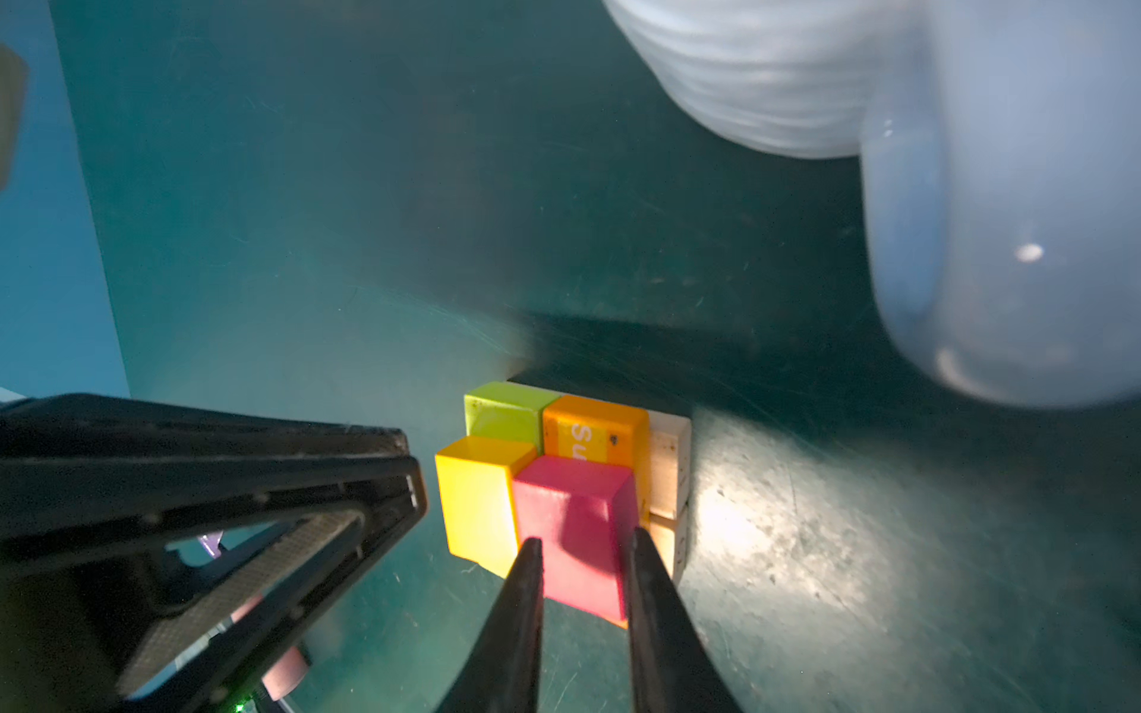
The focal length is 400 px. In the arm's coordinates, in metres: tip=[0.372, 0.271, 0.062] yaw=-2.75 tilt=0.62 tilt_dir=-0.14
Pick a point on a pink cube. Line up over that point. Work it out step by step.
Pink cube: at (570, 511)
Where the gripper would land: (578, 545)
Offset right in the picture ≈ -0.002 m
Offset up in the picture ≈ 0.007 m
Picture right, in the arm's axes = (cos(yaw), sin(yaw)) = (cos(-2.75), sin(-2.75)) = (-0.924, -0.382)
Picture up, in the arm's axes = (-sin(yaw), cos(yaw)) = (0.382, -0.924)
Move = offset right * picture right + offset up * picture up = -0.002 * (-0.924, -0.382) + 0.007 * (0.382, -0.924) = (0.005, -0.006) m
Target = tip + move = (0.372, 0.271) + (0.005, -0.006) = (0.377, 0.265) m
Distance to move = sqrt(0.005^2 + (-0.006)^2) = 0.008 m
Lined up before moving (within 0.02 m)? 0.008 < 0.02, so yes
